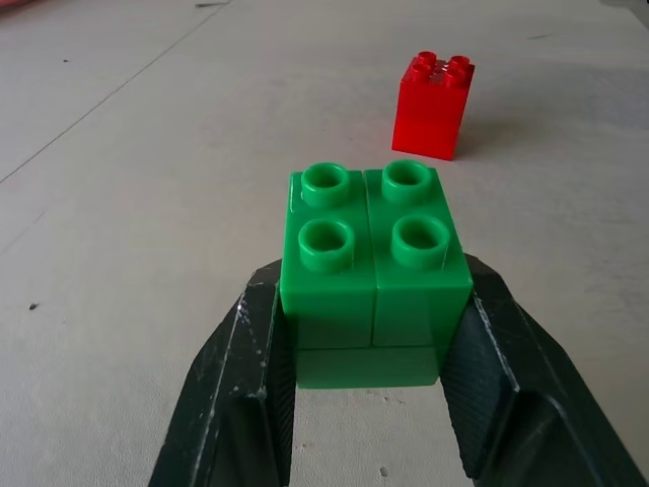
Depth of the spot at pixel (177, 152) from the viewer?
~8.2 in.
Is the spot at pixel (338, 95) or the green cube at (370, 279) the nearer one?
The green cube at (370, 279).
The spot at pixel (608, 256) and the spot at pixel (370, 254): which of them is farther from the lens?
The spot at pixel (608, 256).
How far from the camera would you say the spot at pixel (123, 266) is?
~6.1 in.
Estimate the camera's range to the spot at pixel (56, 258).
~6.3 in.
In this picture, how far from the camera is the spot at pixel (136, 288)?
~5.8 in.
